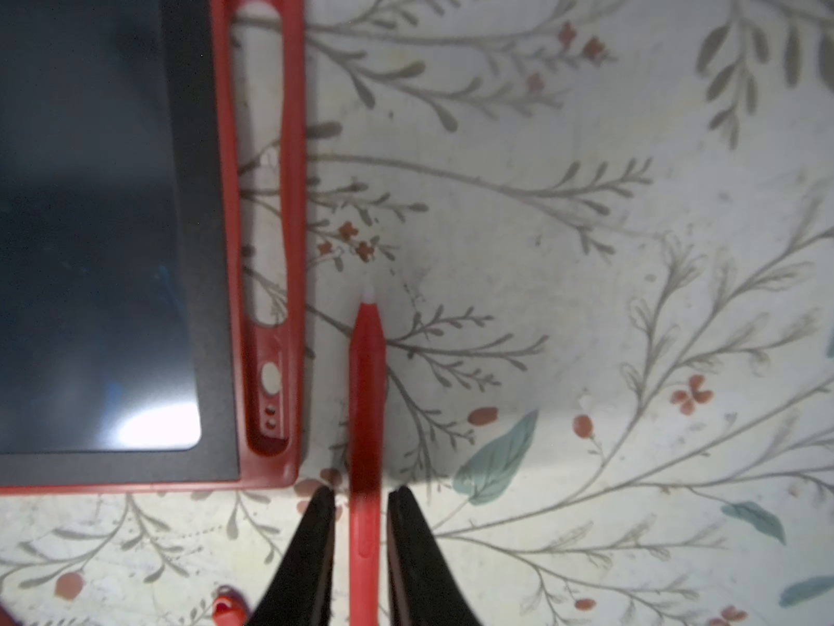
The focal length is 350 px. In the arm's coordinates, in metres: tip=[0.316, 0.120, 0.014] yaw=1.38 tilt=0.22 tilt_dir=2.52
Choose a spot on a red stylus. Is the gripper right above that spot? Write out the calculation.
Red stylus: at (367, 348)
Where the gripper would land: (369, 498)
Offset right in the image ≈ -0.001 m
Offset up in the image ≈ 0.043 m
Image right, in the arm's axes = (cos(yaw), sin(yaw)) = (cos(1.38), sin(1.38)) = (0.190, 0.982)
Image up, in the arm's axes = (-sin(yaw), cos(yaw)) = (-0.982, 0.190)
Move = offset right × image right + offset up × image up = -0.001 × (0.190, 0.982) + 0.043 × (-0.982, 0.190) = (-0.042, 0.007) m
Target = tip + move = (0.316, 0.120) + (-0.042, 0.007) = (0.274, 0.127) m
Length of the move = √((-0.042)² + 0.007²) = 0.043 m
Lined up (within 0.02 m)? 0.043 ≥ 0.02, so no
